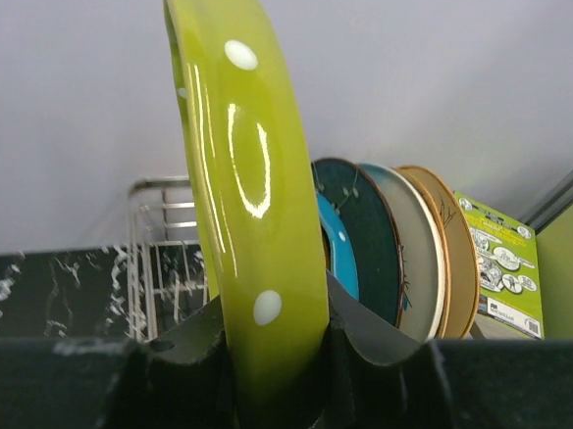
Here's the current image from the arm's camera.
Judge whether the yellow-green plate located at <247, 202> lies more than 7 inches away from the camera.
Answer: No.
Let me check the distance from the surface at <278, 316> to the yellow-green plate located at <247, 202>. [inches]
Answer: 1.0 inches.
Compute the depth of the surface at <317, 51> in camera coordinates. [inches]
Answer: 12.9 inches.
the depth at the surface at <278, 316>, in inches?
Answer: 3.1 inches.
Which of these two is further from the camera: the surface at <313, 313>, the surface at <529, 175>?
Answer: The surface at <529, 175>.
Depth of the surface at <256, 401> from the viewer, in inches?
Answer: 3.2 inches.
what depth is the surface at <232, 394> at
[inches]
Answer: 3.4 inches.
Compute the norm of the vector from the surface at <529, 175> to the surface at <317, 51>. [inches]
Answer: 17.0 inches.
